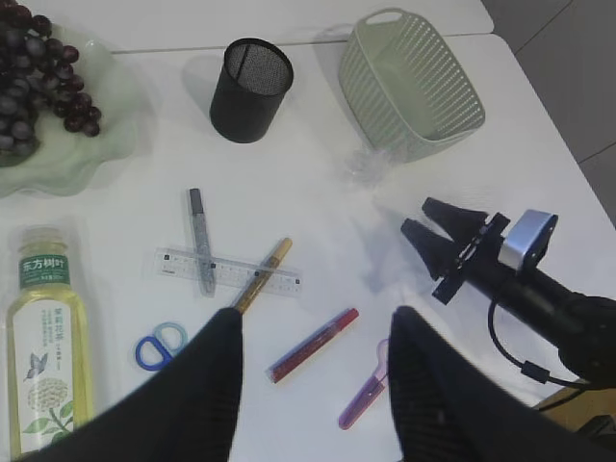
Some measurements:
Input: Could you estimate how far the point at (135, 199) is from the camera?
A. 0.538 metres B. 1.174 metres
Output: A
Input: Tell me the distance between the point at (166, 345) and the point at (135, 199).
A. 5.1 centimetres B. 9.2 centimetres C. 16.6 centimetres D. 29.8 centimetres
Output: C
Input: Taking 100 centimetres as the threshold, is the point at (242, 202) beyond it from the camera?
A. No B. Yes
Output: A
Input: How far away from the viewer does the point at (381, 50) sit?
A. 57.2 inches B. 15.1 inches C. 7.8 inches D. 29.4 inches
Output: D
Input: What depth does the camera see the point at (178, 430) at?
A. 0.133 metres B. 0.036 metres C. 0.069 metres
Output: C
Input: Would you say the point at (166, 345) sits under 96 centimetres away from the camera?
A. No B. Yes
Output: B
